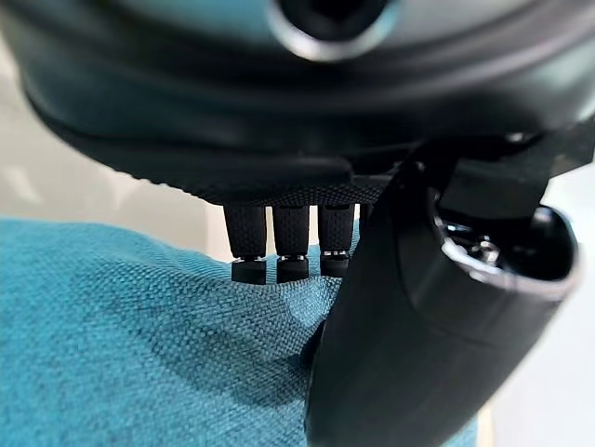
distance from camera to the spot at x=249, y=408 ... 9.6 cm
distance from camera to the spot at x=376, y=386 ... 7.5 cm
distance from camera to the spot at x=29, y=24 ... 4.4 cm
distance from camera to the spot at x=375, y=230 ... 6.5 cm
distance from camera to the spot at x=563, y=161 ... 6.4 cm
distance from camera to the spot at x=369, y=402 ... 7.8 cm
